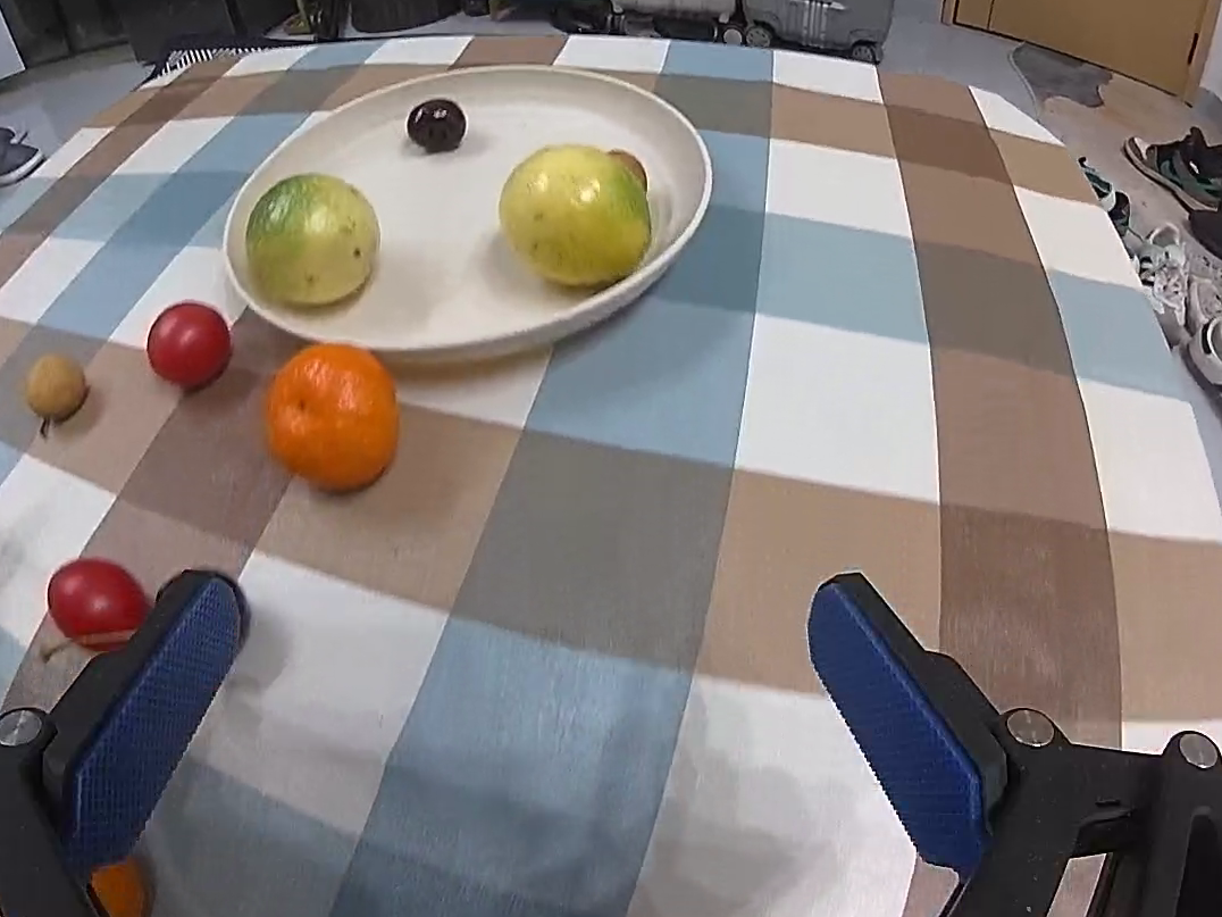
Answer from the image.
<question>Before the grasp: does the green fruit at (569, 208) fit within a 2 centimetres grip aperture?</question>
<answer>no</answer>
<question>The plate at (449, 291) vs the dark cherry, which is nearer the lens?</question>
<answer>the plate</answer>
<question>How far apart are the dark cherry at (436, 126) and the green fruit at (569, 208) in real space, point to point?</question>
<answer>12.6 centimetres</answer>
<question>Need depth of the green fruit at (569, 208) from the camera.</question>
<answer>21.4 centimetres</answer>
